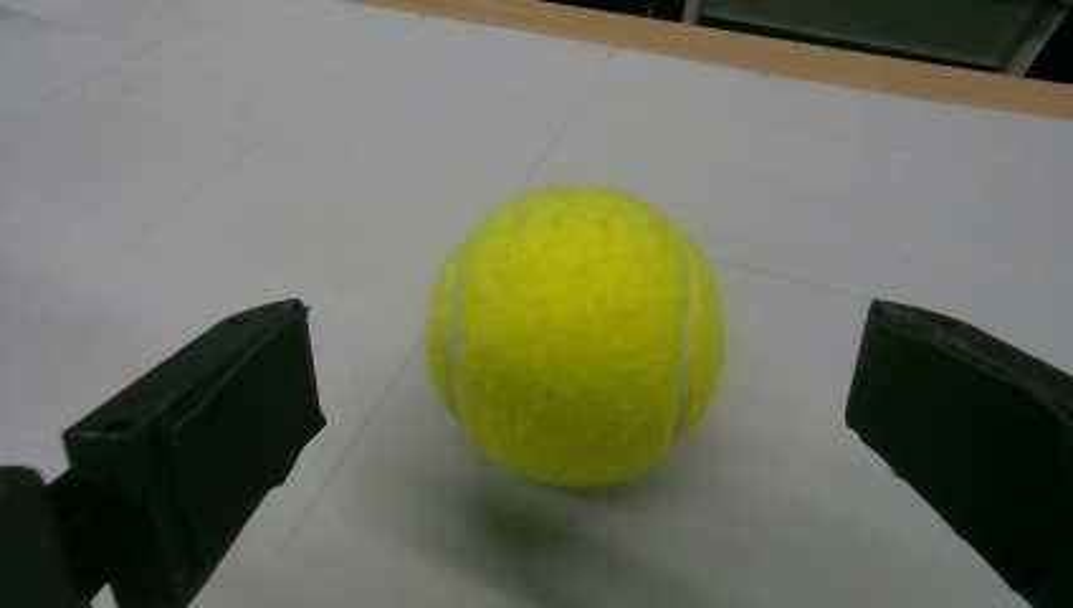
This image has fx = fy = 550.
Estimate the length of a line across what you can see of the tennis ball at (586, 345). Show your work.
Actual size ≈ 5.8 cm
Opposite edges: (472, 231), (678, 437)
Size in pixels = √((678 − 472)² + (437 − 231)²) = 291 px
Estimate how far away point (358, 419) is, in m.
0.149
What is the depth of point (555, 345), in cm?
9.5
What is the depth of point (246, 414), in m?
0.071
